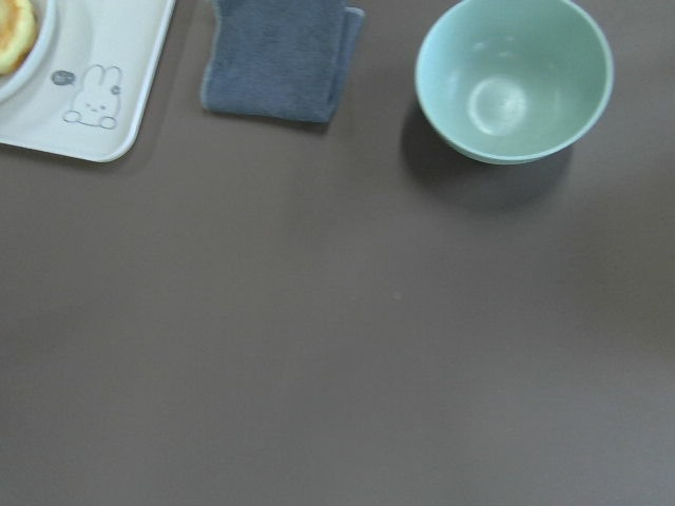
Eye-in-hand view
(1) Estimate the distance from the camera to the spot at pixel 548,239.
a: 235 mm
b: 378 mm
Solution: b: 378 mm
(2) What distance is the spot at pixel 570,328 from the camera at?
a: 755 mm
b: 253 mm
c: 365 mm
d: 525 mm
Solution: c: 365 mm
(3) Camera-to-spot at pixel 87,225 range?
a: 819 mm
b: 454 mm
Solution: b: 454 mm
